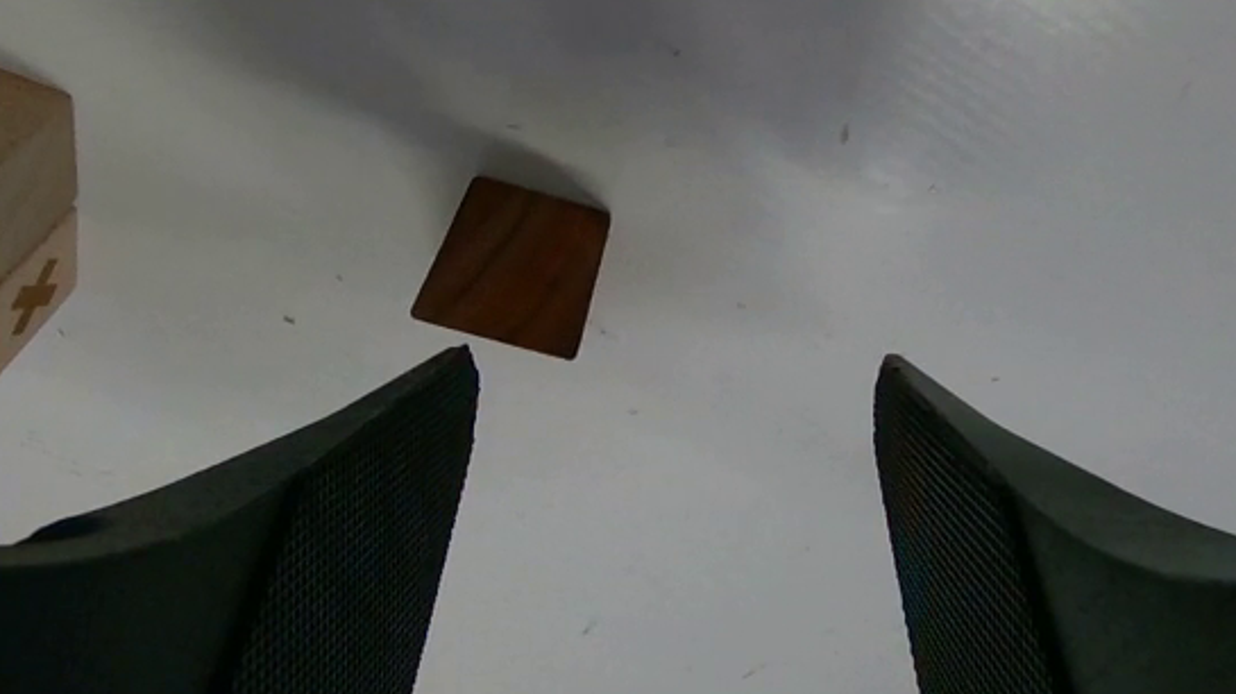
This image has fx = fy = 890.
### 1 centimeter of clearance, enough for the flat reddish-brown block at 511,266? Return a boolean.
false

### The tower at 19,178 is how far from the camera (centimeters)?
16.8 centimeters

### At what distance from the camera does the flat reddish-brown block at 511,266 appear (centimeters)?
16.8 centimeters

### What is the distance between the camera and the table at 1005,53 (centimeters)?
15.8 centimeters

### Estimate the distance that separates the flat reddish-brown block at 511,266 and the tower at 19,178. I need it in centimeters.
9.7 centimeters

